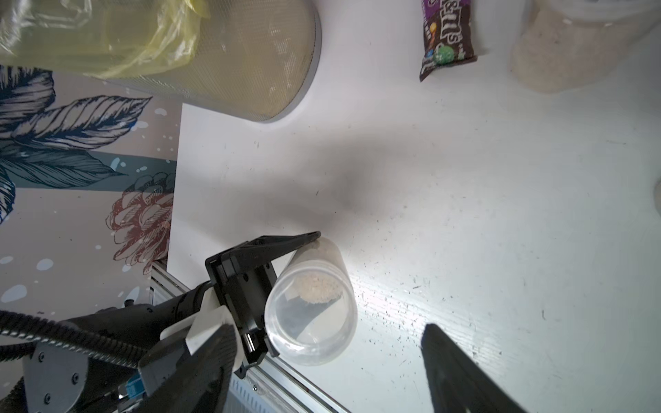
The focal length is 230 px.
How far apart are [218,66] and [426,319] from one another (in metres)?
0.377

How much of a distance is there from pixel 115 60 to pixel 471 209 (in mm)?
374

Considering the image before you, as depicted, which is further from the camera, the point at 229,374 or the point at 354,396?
the point at 354,396

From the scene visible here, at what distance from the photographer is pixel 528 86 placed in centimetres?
23.4

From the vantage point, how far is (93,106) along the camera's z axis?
497 mm

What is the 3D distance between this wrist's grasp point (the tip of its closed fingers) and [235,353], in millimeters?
41

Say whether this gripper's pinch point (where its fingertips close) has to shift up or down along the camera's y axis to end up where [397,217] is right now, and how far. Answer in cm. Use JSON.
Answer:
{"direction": "up", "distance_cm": 3.4}

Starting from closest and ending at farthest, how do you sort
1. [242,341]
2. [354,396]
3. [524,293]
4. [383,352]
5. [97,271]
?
1. [242,341]
2. [524,293]
3. [383,352]
4. [354,396]
5. [97,271]

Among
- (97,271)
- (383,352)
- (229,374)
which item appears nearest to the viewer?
(229,374)

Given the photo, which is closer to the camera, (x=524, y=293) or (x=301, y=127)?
(x=524, y=293)

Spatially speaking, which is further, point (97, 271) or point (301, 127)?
point (97, 271)

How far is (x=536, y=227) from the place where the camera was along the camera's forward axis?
23.6 centimetres

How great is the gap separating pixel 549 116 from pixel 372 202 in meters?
0.201

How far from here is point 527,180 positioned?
239mm

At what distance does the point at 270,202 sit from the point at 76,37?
0.949ft

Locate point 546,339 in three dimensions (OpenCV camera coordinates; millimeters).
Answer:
(219, 128, 233)

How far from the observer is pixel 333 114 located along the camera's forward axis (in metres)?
0.355

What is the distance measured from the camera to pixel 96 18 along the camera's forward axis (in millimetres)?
161

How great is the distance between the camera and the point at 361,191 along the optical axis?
0.333 metres

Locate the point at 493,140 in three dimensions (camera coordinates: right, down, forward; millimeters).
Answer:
(180, -65, 253)

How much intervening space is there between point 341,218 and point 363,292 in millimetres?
104

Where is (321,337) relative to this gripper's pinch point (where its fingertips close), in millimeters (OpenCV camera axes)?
(-5, 25, 47)

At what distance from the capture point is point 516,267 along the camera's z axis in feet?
0.801

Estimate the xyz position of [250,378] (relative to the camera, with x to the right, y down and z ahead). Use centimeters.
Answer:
(-15.2, 31.9, 45.4)

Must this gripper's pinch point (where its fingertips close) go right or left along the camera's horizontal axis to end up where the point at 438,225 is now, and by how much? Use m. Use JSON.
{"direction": "right", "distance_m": 0.133}

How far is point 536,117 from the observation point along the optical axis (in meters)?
0.234

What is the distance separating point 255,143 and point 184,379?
16.49 inches
